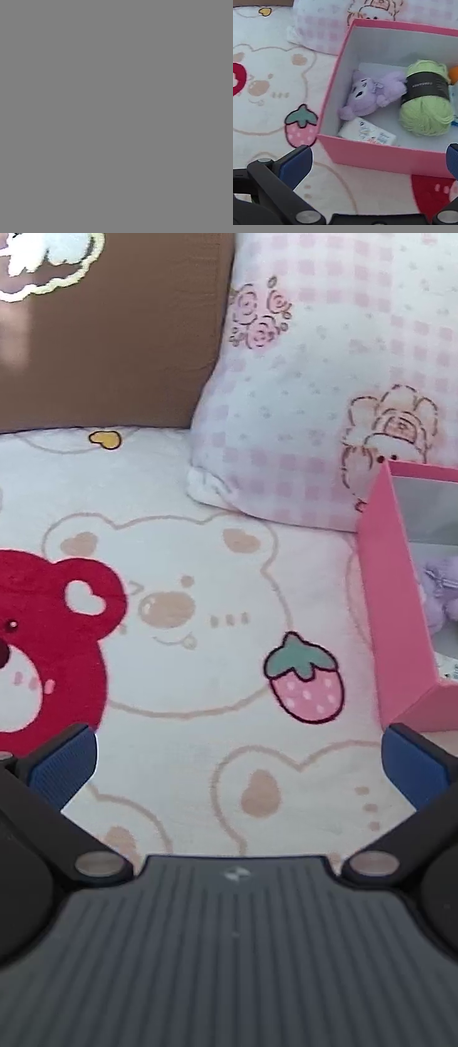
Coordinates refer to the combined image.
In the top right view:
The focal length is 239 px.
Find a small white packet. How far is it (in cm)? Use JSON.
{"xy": [367, 133], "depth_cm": 35.3}
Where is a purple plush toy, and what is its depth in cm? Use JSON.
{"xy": [370, 93], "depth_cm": 36.0}
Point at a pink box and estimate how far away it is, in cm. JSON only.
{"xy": [432, 162], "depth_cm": 28.0}
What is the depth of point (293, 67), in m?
0.44
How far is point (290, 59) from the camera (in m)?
0.45
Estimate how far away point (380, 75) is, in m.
0.44
